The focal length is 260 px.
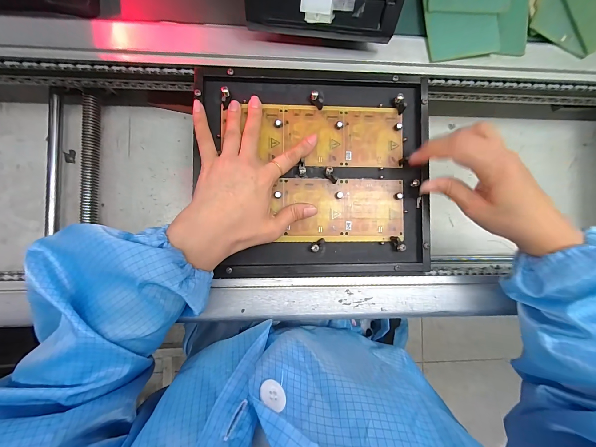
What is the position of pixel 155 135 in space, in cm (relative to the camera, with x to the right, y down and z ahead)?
(-21.6, -13.4, 39.6)

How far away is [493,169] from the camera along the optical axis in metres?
0.233

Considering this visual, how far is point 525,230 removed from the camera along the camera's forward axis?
237 millimetres

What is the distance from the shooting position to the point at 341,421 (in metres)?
0.176

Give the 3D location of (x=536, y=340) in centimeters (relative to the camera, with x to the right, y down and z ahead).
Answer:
(23.2, 11.4, 25.4)

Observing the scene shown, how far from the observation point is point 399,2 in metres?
0.252

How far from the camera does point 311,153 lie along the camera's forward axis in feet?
0.999

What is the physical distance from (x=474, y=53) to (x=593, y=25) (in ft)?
0.478

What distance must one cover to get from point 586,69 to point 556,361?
1.137ft

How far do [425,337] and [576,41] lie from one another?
99.5 centimetres

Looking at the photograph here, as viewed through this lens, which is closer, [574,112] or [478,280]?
[478,280]

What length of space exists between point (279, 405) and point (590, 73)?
506 millimetres

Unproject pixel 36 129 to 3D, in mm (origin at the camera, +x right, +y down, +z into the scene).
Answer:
(-386, -139, 385)

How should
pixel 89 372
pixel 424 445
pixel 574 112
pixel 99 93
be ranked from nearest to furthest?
pixel 424 445, pixel 89 372, pixel 99 93, pixel 574 112

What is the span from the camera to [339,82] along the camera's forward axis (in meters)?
0.307

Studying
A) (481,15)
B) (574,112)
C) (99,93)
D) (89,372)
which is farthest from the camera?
(574,112)

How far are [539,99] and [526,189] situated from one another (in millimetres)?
234

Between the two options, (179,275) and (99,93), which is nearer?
(179,275)

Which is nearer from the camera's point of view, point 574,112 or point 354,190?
point 354,190

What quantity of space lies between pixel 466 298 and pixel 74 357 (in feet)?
1.266

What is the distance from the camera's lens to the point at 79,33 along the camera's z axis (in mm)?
282

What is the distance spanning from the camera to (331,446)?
0.164 m

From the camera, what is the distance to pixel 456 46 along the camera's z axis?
0.990 ft
